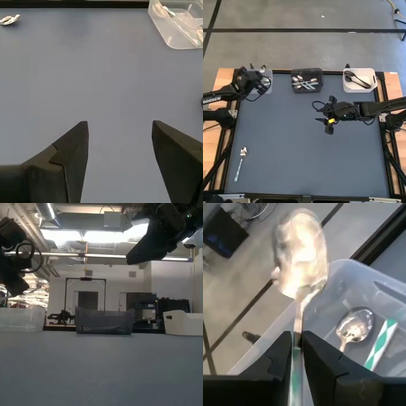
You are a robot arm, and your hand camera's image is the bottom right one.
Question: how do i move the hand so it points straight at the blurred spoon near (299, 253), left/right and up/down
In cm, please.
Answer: 0 cm right / 5 cm up

